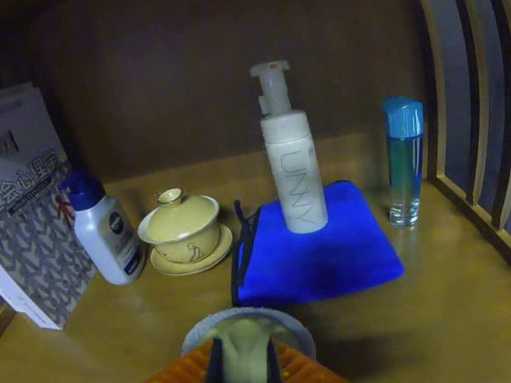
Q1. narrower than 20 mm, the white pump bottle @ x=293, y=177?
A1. nope

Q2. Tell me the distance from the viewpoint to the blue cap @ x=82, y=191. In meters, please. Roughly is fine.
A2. The depth is 0.26 m.

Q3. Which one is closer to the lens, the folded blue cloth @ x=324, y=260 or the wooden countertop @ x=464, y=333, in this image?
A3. The wooden countertop is closer to the camera.

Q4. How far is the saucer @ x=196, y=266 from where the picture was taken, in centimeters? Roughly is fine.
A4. 30 cm or so.

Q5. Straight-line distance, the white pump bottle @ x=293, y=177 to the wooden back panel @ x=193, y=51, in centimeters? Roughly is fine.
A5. 19 cm

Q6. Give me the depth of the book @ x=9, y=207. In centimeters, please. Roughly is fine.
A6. The depth is 23 cm.

